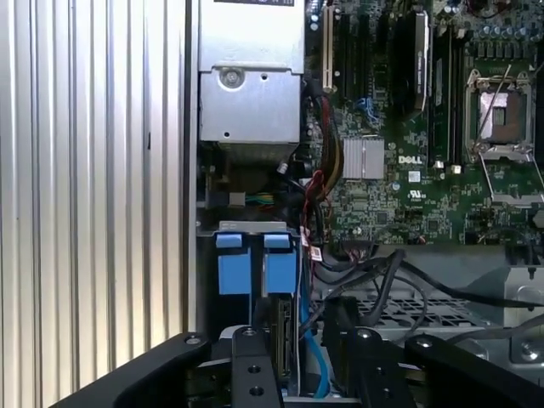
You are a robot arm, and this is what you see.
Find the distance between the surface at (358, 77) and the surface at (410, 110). Around 3.1 inches.
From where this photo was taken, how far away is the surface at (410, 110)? Around 12.1 inches.
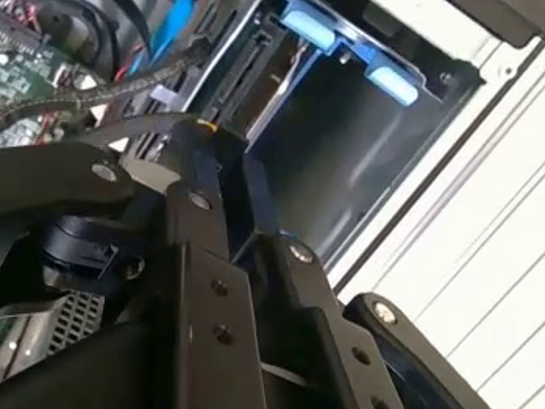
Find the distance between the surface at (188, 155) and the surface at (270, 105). Around 2.6 inches.
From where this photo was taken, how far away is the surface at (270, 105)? Around 8.0 inches.
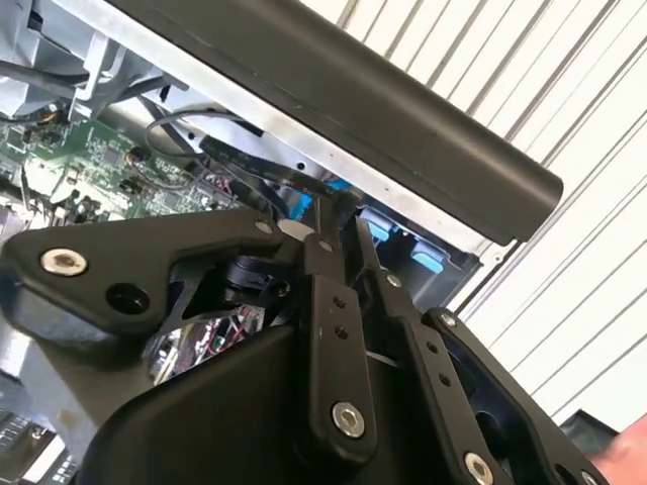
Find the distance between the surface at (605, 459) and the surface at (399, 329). Around 28.6 inches.
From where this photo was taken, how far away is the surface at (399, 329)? Around 3.9 inches.
